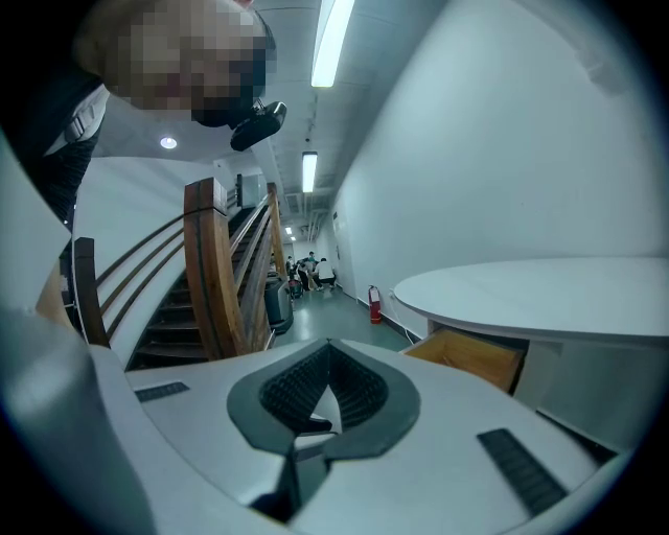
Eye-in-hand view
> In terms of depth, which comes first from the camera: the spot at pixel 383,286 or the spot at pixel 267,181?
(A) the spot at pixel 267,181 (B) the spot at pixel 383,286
(B)
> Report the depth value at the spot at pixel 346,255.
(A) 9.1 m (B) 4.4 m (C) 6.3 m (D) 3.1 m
(D)
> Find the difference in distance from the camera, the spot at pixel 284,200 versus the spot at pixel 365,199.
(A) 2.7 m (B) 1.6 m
(B)
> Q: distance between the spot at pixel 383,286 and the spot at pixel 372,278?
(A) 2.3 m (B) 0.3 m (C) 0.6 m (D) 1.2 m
(B)
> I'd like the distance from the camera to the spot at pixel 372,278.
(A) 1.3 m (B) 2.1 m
(B)
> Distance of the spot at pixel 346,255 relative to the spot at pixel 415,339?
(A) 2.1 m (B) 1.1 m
(A)
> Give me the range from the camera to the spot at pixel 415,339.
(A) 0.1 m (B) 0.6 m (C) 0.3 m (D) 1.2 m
(D)
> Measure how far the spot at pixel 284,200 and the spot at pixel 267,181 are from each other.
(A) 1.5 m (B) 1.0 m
(B)
